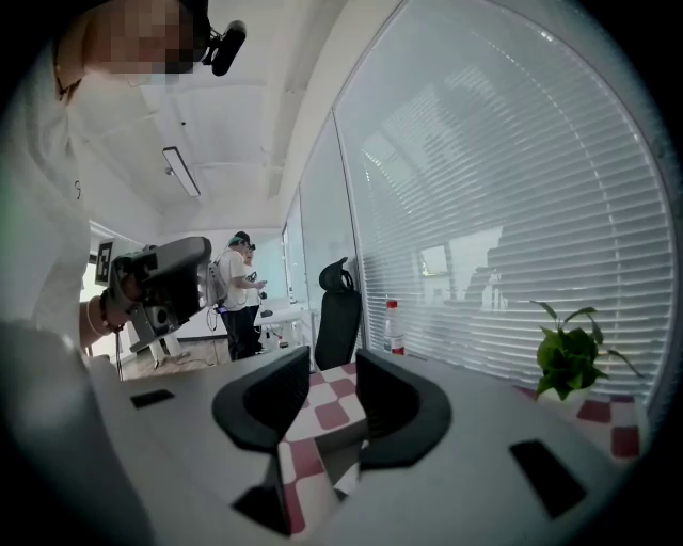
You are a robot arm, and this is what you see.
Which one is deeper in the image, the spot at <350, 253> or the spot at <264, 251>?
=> spot at <264, 251>
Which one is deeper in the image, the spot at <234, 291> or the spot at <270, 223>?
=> spot at <270, 223>
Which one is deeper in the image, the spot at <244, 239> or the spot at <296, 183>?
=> spot at <296, 183>
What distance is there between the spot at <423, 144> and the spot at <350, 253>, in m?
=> 0.65
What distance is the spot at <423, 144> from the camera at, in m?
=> 0.43
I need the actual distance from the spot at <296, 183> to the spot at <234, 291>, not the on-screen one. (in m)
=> 1.59
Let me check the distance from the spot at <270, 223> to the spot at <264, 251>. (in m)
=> 0.72
